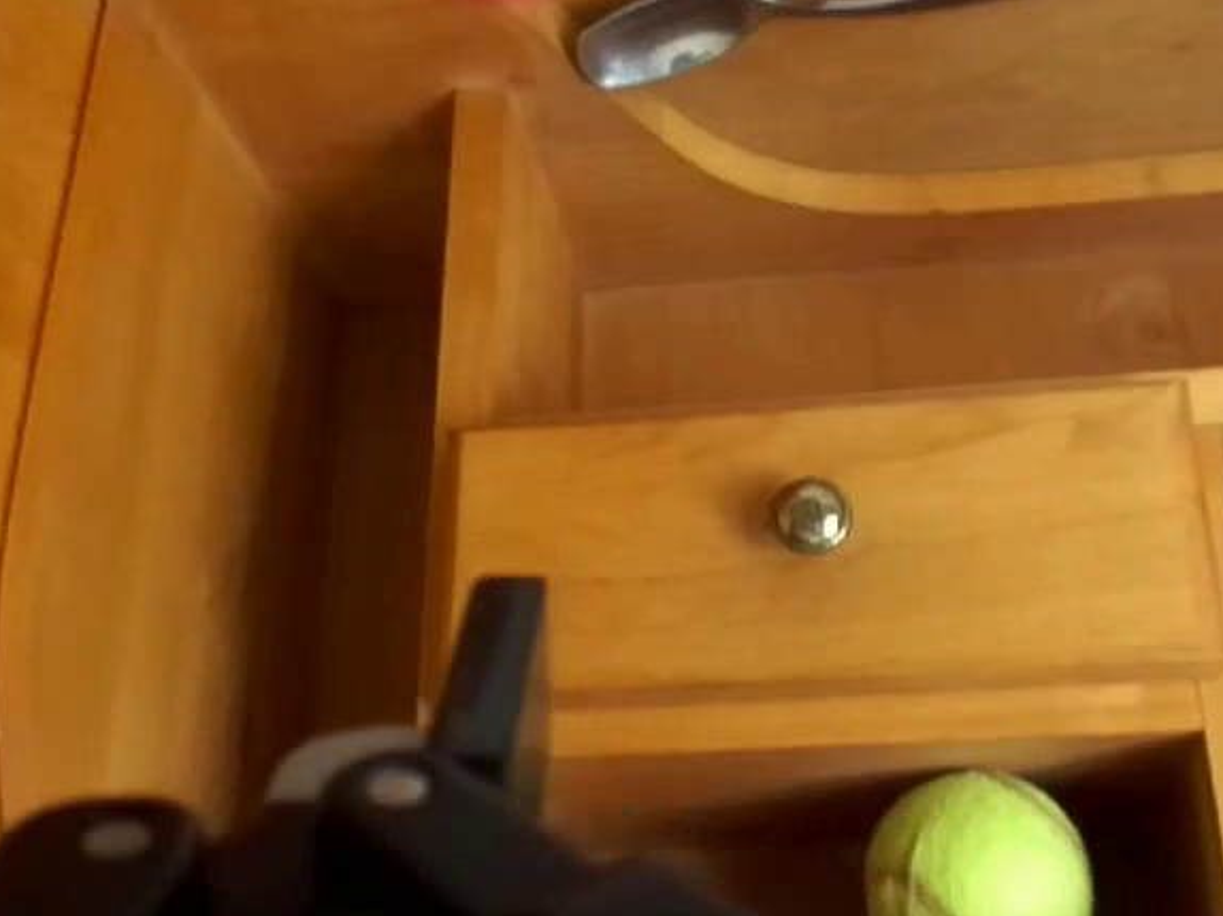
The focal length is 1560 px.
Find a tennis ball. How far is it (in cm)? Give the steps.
Pixel: (972, 859)
Edges: (868, 882), (1087, 869)
Apparent size = √((1087 - 868)² + (882 - 869)²) = 219 px
Physical size ≈ 5.8 cm
Distance = focal length · physical size / apparent size = 1560 · 5.8 / 219 = 41.3 cm
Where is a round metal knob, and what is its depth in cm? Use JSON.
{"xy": [812, 518], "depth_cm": 40.4}
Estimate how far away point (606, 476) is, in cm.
43.3
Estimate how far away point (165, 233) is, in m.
0.49
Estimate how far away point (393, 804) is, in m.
0.11
